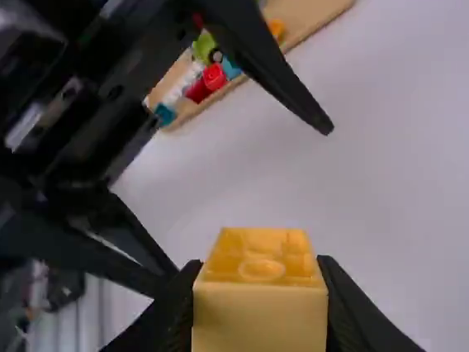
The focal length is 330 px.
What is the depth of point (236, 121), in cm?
47.4
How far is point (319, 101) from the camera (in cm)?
41.7
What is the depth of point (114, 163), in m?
0.17
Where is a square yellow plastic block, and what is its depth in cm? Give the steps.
Location: (260, 290)
Edges: (193, 290), (326, 290)
Size in pixels = 326 - 193 = 133 px
True size ≈ 3.1 cm
Depth = focal length * true size / size in pixels = 330 * 3.1 / 133 = 7.7 cm
